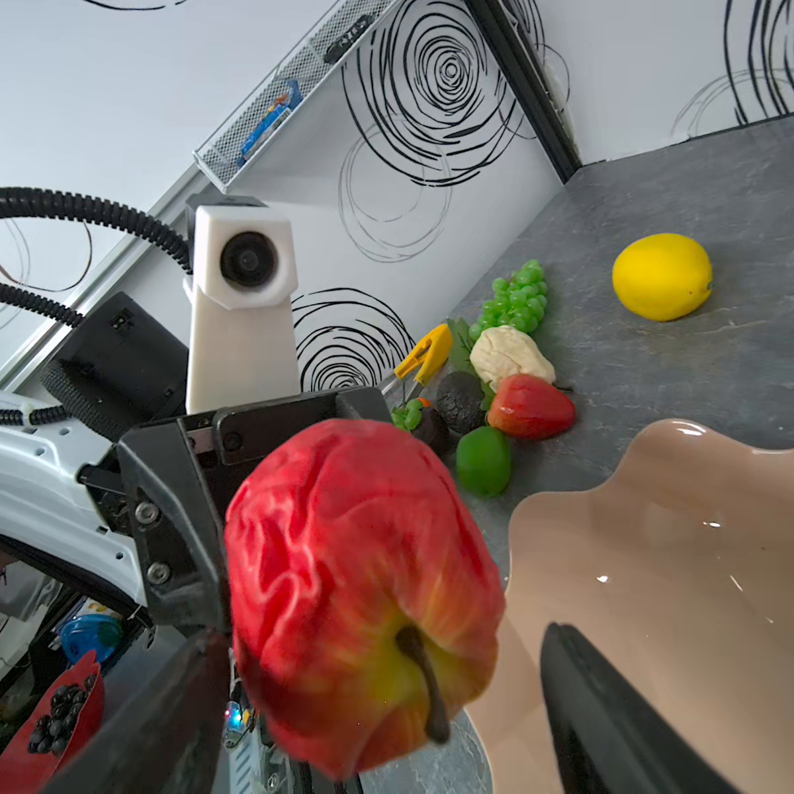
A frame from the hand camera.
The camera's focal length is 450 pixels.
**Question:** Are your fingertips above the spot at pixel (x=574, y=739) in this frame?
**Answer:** yes

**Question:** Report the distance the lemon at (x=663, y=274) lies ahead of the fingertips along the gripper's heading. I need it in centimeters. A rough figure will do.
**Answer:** about 31 centimeters

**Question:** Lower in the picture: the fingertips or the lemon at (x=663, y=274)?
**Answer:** the fingertips

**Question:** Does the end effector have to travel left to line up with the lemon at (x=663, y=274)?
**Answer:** no

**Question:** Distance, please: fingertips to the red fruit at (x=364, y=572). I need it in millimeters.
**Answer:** about 25 millimeters

